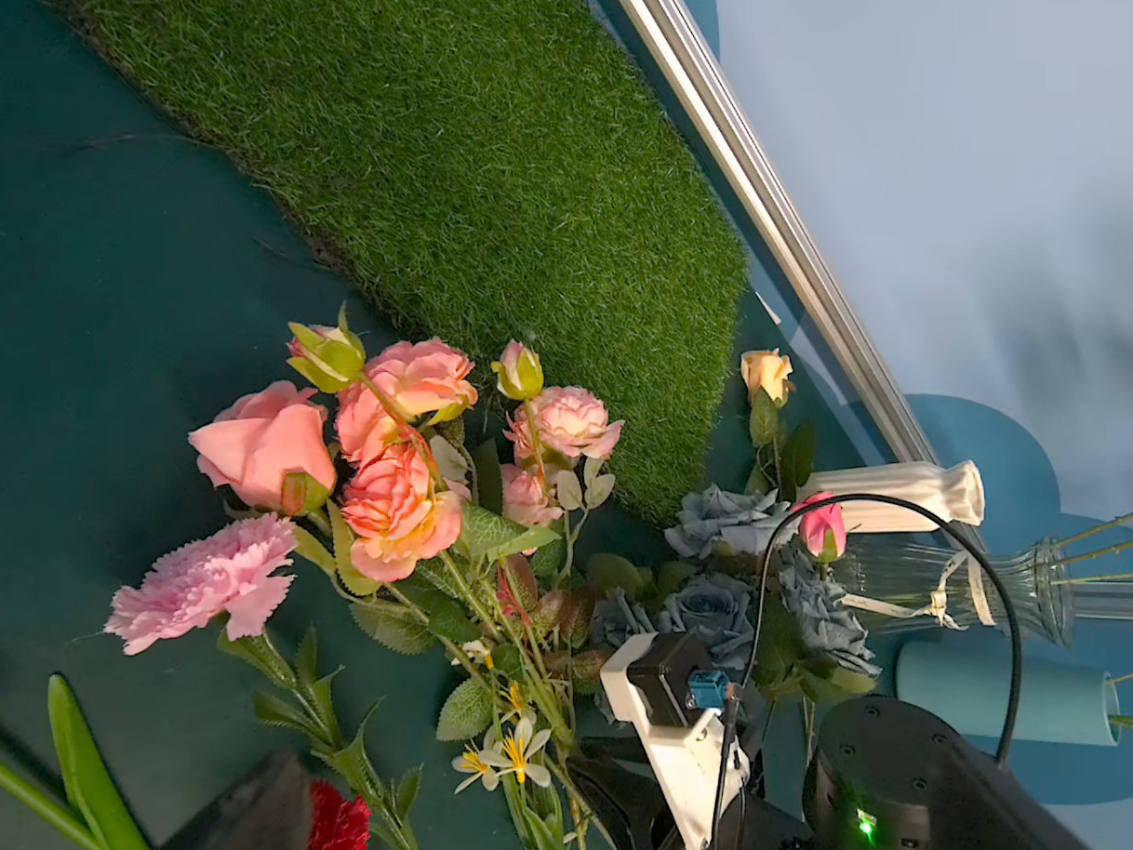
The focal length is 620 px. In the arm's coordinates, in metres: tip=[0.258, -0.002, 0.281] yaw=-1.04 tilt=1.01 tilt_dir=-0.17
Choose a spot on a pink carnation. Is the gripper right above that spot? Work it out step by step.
Pink carnation: pixel (211, 578)
Going straight down, the gripper lands at: (189, 623)
Gap right in the picture ≈ -0.006 m, after correcting for the viewing angle (in raw pixels, the point is right of the landing spot)
Gap up in the picture ≈ 0.019 m
Picture right, in the arm's axes = (cos(yaw), sin(yaw)) = (cos(-1.04), sin(-1.04)) = (0.506, -0.862)
Picture up, in the arm's axes = (-sin(yaw), cos(yaw)) = (0.862, 0.506)
Move = gap right * picture right + gap up * picture up = -0.006 * (0.506, -0.862) + 0.019 * (0.862, 0.506) = (0.013, 0.015) m
New position = tip + move = (0.258, -0.002) + (0.013, 0.015) = (0.271, 0.013) m
Distance to move = sqrt(0.013^2 + 0.015^2) = 0.01985 m
Lined up (within 0.02 m)? 0.01985 < 0.02, so yes
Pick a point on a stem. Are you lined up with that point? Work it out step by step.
Stem: pixel (31, 796)
Going straight down, the gripper lands at: (189, 623)
Gap right in the picture ≈ -0.044 m
Gap up in the picture ≈ -0.054 m
Picture right, in the arm's axes = (cos(yaw), sin(yaw)) = (cos(-1.04), sin(-1.04)) = (0.506, -0.862)
Picture up, in the arm's axes = (-sin(yaw), cos(yaw)) = (0.862, 0.506)
Move = gap right * picture right + gap up * picture up = -0.044 * (0.506, -0.862) + (-0.054) * (0.862, 0.506) = (-0.069, 0.011) m
New position = tip + move = (0.258, -0.002) + (-0.069, 0.011) = (0.189, 0.009) m
Distance to move = sqrt((-0.069)^2 + 0.011^2) = 0.070 m
Lined up (within 0.02 m)? 0.070 >= 0.02, so no
